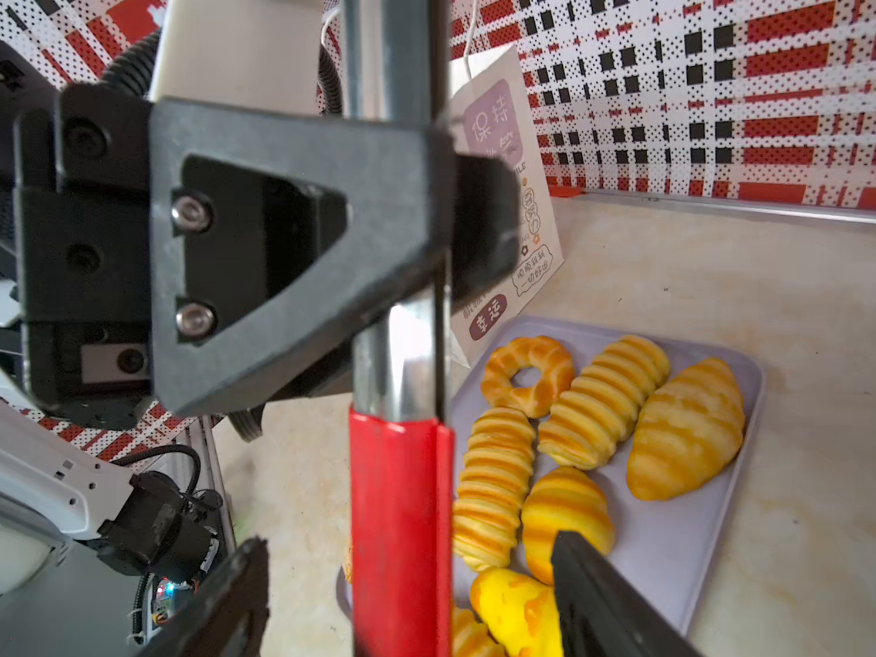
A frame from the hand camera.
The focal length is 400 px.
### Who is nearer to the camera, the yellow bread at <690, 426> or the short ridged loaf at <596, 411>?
The yellow bread is closer to the camera.

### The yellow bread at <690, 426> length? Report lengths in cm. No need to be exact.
About 11 cm.

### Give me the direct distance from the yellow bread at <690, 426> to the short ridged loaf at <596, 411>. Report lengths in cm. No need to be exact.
The distance is about 7 cm.

